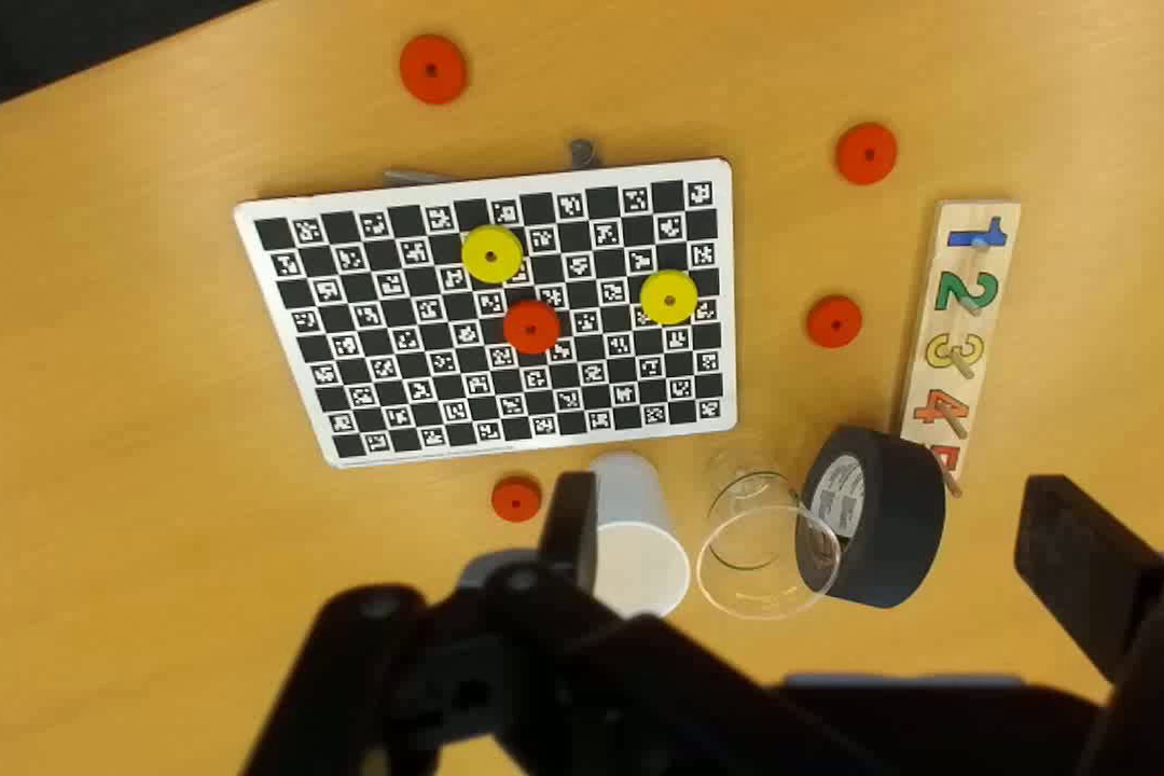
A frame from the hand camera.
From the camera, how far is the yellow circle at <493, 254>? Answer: That's 49.3 cm.
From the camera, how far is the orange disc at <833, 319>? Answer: That's 54.6 cm.
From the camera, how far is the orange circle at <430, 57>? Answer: That's 45.0 cm.
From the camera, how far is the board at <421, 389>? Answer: That's 54.5 cm.
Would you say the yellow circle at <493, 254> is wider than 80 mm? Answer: nope
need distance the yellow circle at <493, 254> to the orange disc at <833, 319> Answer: ~23.3 cm
